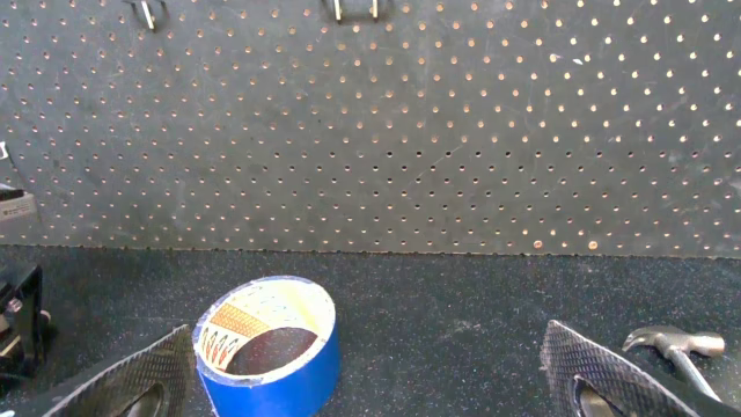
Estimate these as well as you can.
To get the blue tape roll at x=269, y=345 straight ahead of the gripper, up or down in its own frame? It's down.
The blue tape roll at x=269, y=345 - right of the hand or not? No.
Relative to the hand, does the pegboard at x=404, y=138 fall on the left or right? Easy: right.
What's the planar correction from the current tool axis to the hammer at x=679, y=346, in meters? The gripper should go 0.212 m to the right and 0.132 m down.
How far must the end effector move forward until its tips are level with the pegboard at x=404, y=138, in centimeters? Approx. 25.1 cm.
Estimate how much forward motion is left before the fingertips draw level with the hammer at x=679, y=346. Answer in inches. Roughly 4.6 in.
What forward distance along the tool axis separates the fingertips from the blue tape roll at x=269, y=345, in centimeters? It's 13.2 cm.
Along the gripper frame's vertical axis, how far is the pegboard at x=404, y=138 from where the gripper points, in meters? Move 0.027 m down.
